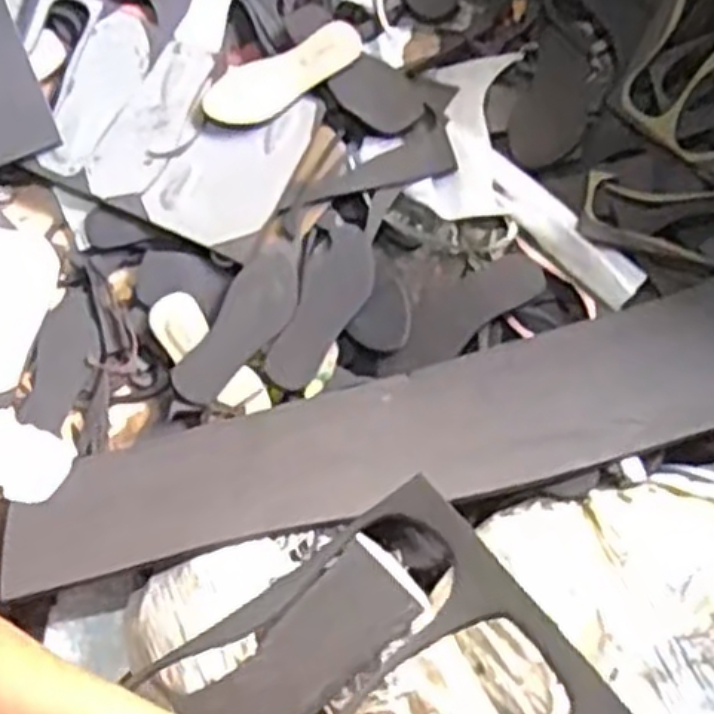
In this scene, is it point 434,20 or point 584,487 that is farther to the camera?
point 434,20

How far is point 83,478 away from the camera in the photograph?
4.133 feet

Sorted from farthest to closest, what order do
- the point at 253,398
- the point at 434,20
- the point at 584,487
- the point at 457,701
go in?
1. the point at 434,20
2. the point at 253,398
3. the point at 584,487
4. the point at 457,701

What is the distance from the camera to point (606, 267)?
1261mm

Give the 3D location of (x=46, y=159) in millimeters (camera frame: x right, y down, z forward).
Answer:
(-438, -277, 1356)

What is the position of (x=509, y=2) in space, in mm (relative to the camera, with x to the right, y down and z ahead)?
(208, -488, 1401)

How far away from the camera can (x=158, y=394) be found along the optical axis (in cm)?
130.2

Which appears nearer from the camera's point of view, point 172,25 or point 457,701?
point 457,701

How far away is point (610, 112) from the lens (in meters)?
1.32

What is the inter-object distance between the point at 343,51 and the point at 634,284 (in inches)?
20.34

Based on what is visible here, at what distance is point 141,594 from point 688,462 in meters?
0.65

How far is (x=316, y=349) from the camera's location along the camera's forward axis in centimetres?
129.2

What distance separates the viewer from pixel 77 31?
4.572 feet

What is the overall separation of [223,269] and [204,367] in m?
0.14

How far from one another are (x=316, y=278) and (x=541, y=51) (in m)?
0.43

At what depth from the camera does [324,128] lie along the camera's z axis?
136.5 cm

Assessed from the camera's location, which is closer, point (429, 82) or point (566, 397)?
point (566, 397)

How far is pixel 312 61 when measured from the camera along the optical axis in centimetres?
139.2

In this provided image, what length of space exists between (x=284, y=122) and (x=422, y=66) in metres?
0.21

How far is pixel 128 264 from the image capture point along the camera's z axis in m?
1.35

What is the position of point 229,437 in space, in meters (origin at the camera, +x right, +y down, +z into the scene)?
(-0.169, 0.106, 1.268)

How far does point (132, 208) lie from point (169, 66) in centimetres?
21.2

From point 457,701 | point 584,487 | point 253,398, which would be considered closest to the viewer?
point 457,701
